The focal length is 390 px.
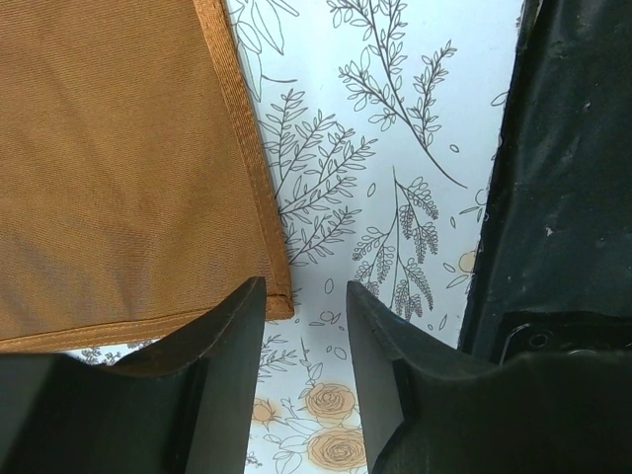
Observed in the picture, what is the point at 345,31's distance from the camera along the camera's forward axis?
0.412 feet

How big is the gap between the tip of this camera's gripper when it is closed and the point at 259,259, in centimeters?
2.6

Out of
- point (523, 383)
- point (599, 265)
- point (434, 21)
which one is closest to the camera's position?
point (523, 383)

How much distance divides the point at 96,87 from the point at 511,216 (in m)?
0.165

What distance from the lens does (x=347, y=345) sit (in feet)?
0.611

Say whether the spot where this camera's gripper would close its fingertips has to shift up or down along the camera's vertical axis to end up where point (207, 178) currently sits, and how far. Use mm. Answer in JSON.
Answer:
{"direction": "up", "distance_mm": 42}

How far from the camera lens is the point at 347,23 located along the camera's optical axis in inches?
4.90

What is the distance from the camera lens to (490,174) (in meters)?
0.147

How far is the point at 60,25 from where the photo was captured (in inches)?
4.92

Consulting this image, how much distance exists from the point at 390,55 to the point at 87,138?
0.369 feet

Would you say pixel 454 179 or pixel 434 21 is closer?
pixel 434 21

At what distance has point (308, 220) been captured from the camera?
15.7 cm

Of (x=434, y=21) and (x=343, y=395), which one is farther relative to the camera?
(x=343, y=395)

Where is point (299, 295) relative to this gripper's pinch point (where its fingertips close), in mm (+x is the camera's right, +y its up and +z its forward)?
(-2, -7, 24)

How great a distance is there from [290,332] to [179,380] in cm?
13.2

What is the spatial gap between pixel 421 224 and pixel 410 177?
21 mm

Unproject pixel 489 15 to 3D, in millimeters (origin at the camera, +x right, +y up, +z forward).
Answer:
(58, 72, 123)

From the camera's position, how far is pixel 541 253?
0.544 feet

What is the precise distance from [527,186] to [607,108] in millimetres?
36

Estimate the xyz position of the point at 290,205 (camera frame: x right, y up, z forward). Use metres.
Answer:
(-0.007, 0.014, 0.154)

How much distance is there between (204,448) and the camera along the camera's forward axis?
6.9 cm

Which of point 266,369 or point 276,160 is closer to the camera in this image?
point 276,160

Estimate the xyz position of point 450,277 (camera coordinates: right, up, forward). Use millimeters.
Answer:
(62, -16, 168)

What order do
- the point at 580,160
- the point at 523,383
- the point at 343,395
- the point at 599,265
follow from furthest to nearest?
the point at 343,395 > the point at 599,265 > the point at 580,160 > the point at 523,383

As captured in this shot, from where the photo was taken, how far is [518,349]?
182 millimetres

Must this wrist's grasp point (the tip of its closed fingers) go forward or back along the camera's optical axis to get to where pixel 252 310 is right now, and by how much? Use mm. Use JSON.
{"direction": "back", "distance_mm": 32}

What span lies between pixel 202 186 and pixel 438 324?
12.1 centimetres
